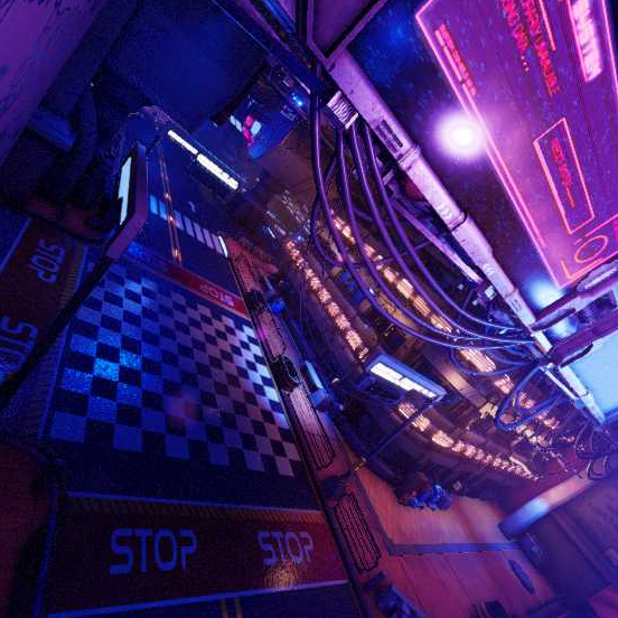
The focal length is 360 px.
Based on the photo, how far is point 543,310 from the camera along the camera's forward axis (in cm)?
703

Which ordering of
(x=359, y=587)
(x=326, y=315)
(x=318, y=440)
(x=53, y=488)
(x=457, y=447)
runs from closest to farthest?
(x=53, y=488)
(x=359, y=587)
(x=318, y=440)
(x=457, y=447)
(x=326, y=315)

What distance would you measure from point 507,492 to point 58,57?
1718 inches

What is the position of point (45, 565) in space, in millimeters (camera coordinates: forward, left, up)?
(6970, 4965, -4816)

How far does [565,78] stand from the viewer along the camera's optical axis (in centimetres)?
381

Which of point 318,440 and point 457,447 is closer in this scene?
point 318,440

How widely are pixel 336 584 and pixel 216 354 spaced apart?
37.2ft

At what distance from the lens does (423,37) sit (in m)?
3.21

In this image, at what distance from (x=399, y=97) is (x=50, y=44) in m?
3.48

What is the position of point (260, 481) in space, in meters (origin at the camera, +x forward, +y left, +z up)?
(14.84, 1.97, -6.95)

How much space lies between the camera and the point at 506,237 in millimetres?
5385

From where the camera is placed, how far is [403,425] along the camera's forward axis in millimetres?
16097

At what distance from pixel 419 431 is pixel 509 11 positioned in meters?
21.3

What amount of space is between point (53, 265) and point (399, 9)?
17161 mm

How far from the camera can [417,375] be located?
1379 cm

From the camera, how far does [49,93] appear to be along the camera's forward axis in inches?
582

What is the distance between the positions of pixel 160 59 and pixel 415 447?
2417 cm

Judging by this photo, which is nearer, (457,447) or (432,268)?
(457,447)

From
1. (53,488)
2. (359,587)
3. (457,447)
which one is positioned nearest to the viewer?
(53,488)

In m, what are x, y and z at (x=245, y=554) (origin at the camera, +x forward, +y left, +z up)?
(11.98, 2.05, -7.90)

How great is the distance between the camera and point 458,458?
25290 mm

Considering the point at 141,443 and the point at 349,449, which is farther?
the point at 349,449

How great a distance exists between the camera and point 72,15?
346 centimetres
